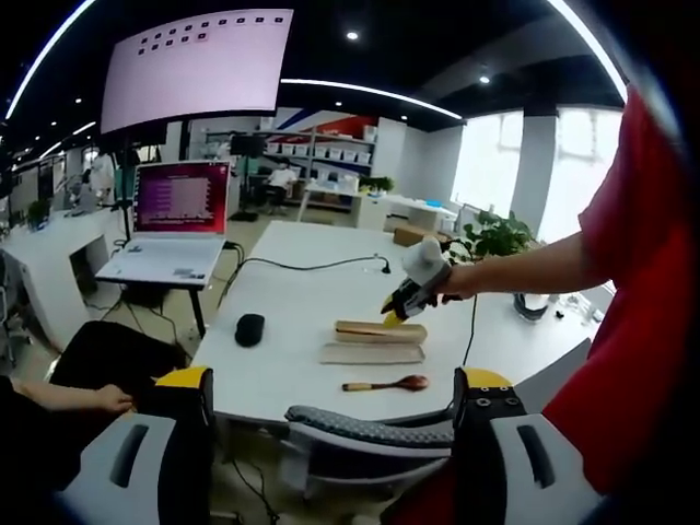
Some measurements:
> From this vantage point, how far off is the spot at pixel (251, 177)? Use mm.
4296 millimetres
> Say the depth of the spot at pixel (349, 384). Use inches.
15.7 inches
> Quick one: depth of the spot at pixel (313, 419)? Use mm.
110 millimetres
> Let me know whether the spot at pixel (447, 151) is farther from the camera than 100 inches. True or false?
true
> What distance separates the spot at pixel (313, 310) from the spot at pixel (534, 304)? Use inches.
40.4 inches
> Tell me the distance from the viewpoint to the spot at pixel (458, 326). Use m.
0.621 metres
